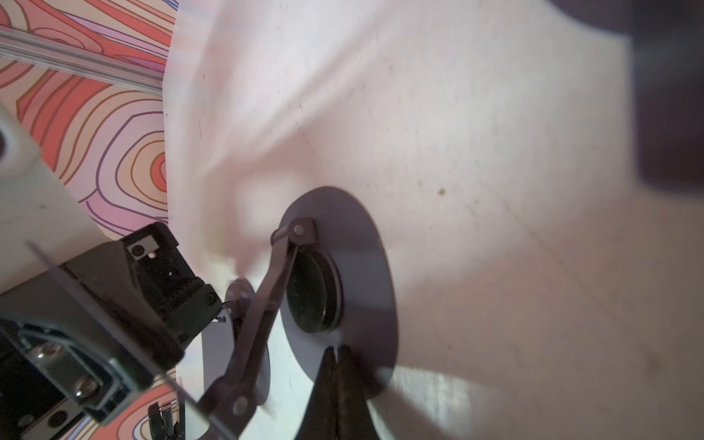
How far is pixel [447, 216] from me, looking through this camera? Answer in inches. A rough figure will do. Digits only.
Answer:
3
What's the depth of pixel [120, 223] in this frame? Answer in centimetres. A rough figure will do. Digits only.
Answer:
52
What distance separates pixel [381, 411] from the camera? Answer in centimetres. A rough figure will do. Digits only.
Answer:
9
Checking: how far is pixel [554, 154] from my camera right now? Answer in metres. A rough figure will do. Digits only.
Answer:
0.05
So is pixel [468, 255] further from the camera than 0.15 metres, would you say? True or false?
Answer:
false
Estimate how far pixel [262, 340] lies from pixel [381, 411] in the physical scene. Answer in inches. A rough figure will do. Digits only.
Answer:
2
